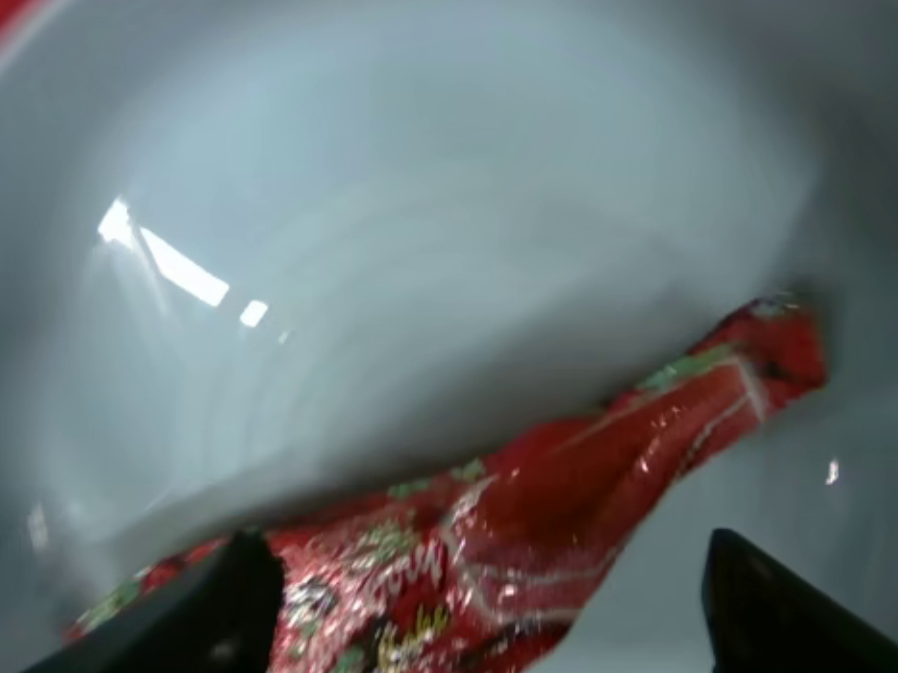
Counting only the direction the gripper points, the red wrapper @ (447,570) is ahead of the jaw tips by 0.006 m.
